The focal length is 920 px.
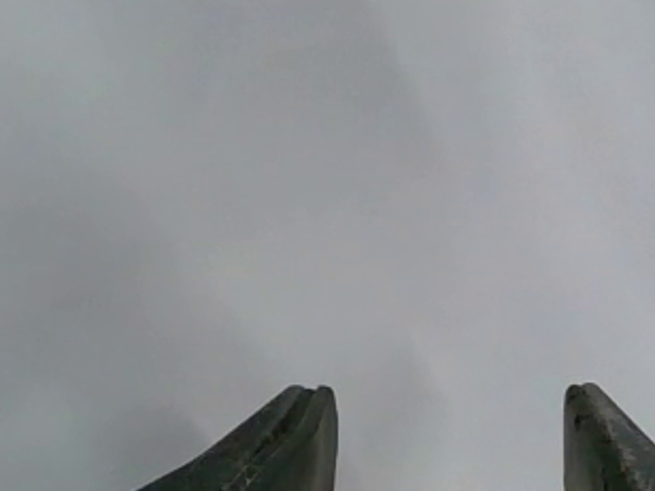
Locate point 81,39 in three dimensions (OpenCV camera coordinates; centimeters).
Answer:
(-4.0, -3.4, 16.1)

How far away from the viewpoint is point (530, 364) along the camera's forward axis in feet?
0.703

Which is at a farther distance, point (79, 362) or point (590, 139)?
point (590, 139)

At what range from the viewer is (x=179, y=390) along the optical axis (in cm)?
17.6

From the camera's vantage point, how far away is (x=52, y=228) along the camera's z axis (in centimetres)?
16.2

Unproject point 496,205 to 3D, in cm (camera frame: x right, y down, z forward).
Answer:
(3.9, -0.9, 20.5)

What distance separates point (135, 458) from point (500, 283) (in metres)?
0.087

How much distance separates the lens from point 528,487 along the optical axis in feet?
0.710

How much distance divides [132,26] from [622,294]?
0.436 feet

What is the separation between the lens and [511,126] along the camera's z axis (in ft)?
0.671

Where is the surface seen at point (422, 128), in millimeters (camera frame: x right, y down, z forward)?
(21, -25, 194)

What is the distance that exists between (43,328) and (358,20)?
0.270 ft

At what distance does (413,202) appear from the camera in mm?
196

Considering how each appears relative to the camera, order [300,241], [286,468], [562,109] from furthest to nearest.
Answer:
[562,109] → [300,241] → [286,468]

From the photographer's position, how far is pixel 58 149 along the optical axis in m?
0.161

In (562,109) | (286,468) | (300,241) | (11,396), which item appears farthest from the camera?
(562,109)

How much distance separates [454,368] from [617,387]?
52 mm

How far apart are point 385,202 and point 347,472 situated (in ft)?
0.188

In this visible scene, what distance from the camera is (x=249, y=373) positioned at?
18.3 centimetres

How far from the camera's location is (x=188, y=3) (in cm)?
16.9

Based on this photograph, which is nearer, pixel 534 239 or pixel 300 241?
pixel 300 241

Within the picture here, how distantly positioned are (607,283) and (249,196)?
96 mm

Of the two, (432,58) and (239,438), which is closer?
(239,438)
